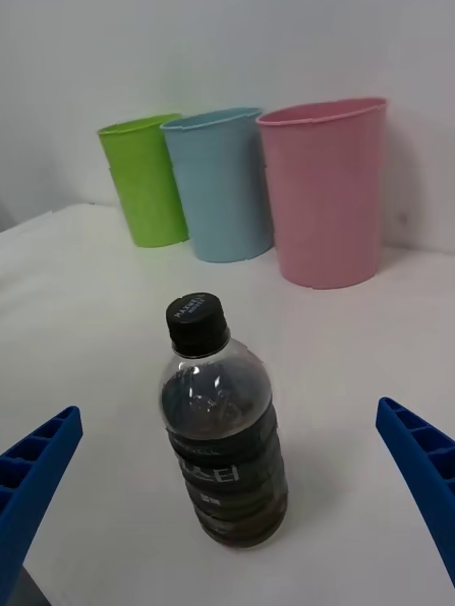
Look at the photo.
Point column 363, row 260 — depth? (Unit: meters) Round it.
0.54

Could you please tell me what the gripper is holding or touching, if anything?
The gripper isn't holding or touching anything.

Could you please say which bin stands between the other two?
The light blue bin.

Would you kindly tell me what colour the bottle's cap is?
The bottle's cap is black.

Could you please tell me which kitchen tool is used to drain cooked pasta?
A colander.

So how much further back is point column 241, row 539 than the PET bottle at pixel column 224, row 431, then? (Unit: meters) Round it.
0.05

